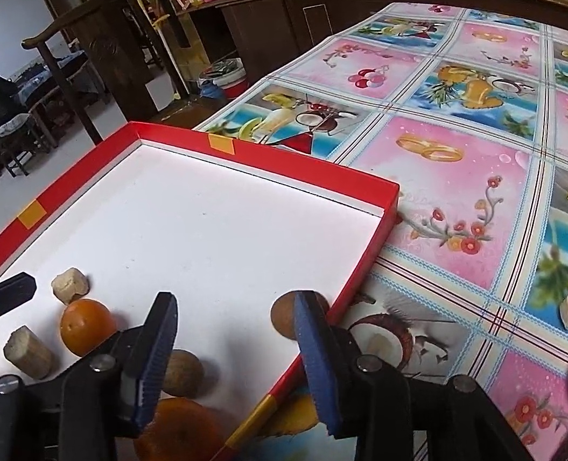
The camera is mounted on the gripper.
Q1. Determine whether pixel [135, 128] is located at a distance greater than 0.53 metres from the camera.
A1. nope

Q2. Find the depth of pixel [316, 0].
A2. 1.13 metres

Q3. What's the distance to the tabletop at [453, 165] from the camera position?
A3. 0.20 metres

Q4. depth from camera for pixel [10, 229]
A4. 0.21 metres

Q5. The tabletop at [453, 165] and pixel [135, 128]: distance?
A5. 0.28 metres

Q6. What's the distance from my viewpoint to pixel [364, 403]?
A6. 0.07 metres

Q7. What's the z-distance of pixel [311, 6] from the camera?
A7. 1.16 metres

